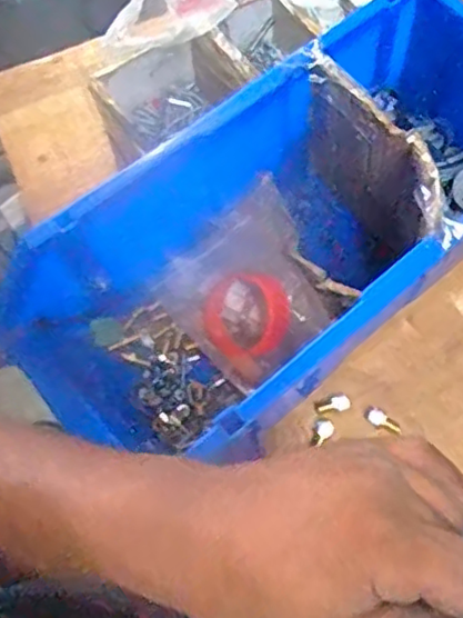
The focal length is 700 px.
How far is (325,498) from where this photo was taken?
251 mm

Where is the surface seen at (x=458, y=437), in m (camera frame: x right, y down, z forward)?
(0.188, 0.104, 0.579)

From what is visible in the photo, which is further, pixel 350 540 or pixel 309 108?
pixel 309 108

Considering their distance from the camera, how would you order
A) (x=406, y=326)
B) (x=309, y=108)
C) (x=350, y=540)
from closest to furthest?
(x=350, y=540) → (x=309, y=108) → (x=406, y=326)

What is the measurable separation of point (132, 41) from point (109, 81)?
4.6cm

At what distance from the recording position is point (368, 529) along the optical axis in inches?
9.58

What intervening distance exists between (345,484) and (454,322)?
1.325ft

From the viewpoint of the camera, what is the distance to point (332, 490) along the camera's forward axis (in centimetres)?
25.2

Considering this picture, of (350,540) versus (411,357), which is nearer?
(350,540)

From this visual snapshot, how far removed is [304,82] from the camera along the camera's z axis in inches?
21.00

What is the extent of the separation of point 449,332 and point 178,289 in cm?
24.4

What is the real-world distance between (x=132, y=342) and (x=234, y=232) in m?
0.13

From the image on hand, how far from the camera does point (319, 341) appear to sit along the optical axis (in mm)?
452

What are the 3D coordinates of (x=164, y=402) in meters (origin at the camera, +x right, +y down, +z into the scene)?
(-0.055, 0.077, 0.609)

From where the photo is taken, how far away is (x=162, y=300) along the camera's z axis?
24.48 inches

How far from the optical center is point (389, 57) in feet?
1.91

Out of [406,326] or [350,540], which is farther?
[406,326]

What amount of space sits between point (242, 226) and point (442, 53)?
23.2 centimetres

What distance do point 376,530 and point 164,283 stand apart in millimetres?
403

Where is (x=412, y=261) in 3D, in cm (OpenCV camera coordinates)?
(12.2, -3.2, 45.8)

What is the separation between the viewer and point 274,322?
1.800ft

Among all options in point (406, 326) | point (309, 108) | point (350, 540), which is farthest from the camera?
point (406, 326)

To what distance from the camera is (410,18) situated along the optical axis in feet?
1.82
